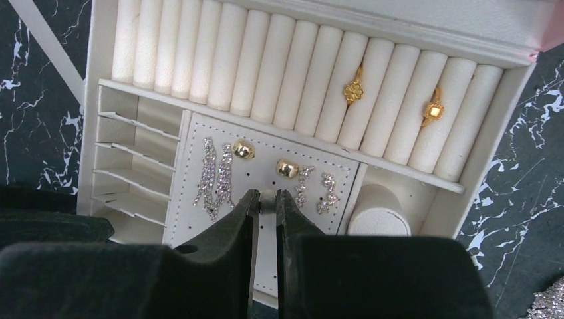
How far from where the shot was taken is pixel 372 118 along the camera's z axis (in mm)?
155

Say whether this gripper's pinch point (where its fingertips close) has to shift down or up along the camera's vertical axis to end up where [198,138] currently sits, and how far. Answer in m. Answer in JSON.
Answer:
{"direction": "up", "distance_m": 0.032}

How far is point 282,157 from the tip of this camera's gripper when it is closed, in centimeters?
2.7

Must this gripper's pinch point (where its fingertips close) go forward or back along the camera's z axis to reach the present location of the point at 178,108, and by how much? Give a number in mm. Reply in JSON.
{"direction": "forward", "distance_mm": 58}

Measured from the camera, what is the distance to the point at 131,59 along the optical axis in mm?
180

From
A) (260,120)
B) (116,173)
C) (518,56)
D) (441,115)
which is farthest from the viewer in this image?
(116,173)

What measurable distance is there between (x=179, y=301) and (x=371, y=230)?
12.8 cm

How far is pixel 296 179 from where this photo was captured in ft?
0.539

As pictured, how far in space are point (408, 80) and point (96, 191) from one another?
211 mm

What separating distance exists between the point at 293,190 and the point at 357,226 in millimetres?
40

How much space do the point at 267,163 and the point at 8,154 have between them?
336mm

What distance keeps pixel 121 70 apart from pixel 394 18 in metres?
0.162

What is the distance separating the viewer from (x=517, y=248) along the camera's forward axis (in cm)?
21.4

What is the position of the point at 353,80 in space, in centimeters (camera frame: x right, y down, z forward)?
(3.8, -4.4, 15.3)

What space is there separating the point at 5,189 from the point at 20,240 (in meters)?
0.073

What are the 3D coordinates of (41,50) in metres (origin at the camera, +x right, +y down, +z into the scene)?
(-0.236, -0.110, 0.280)

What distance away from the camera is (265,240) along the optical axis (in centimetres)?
17.5

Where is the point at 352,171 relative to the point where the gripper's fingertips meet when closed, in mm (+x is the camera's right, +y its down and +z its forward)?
(46, -13, 7)

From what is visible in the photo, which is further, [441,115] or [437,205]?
[437,205]

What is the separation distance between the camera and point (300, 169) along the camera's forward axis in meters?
0.163

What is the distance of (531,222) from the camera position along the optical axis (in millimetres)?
208

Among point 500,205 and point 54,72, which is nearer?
point 500,205

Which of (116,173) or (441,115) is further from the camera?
(116,173)

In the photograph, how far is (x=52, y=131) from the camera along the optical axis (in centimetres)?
29.7

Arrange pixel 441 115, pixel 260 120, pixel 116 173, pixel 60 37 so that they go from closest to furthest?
pixel 441 115 → pixel 260 120 → pixel 116 173 → pixel 60 37

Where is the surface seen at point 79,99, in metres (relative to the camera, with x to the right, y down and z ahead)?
(-0.122, -0.038, 0.171)

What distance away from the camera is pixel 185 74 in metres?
0.174
